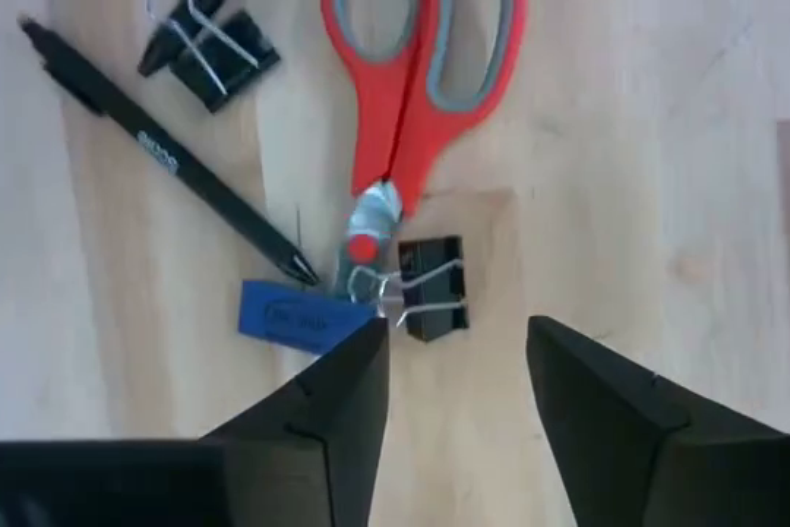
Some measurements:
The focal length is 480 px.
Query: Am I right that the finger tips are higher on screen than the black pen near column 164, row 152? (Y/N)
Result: N.
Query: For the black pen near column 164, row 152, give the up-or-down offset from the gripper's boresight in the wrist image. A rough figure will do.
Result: That's 0.03 m up, gripper frame.
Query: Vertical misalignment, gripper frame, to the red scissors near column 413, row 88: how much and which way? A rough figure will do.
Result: Roughly 0.05 m up.
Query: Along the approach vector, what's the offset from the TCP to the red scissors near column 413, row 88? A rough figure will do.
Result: Estimated 0.07 m.
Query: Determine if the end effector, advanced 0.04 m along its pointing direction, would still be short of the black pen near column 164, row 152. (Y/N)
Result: Y
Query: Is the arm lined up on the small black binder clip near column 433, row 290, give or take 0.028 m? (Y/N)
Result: Y
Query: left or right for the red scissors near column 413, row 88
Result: Left!
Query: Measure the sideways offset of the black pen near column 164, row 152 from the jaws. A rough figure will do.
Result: About 0.10 m left, I think.
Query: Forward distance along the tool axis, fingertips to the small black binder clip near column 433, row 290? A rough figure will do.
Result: Roughly 0.05 m.
